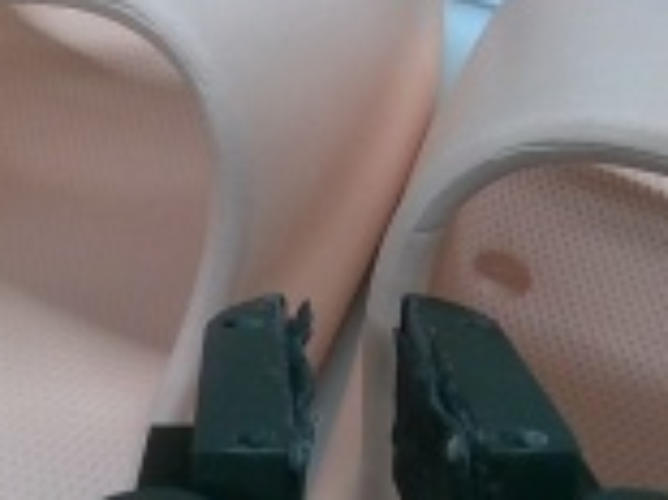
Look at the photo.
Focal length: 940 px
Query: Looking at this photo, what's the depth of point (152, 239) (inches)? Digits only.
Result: 6.9
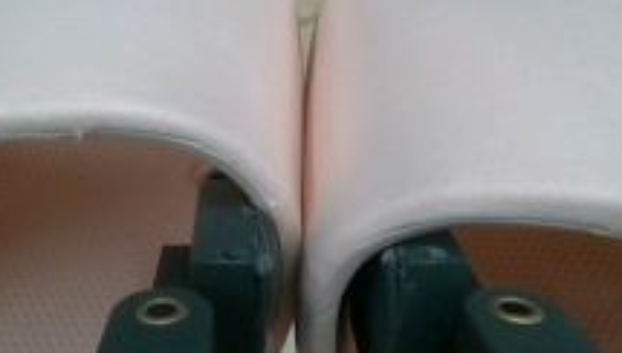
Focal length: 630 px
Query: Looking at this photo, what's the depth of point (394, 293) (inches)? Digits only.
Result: 3.0
